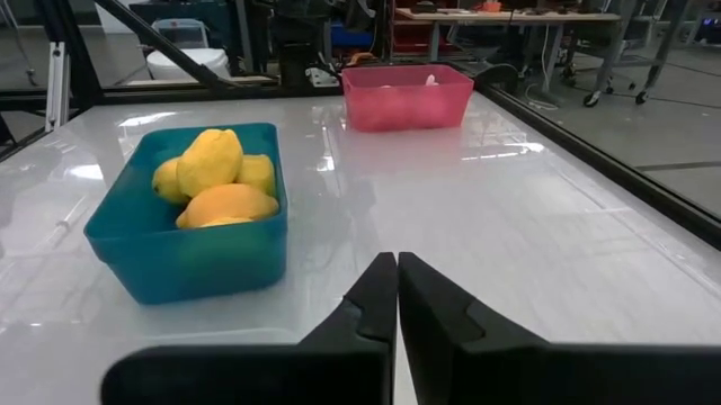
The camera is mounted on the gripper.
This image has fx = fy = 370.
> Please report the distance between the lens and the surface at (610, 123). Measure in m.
2.91 meters
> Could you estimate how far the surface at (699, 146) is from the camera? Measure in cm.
252 centimeters
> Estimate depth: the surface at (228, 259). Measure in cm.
25 centimeters
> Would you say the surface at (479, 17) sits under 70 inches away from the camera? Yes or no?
no
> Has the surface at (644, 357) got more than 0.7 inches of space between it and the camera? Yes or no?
yes
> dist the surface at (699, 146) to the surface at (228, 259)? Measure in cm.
337 centimeters
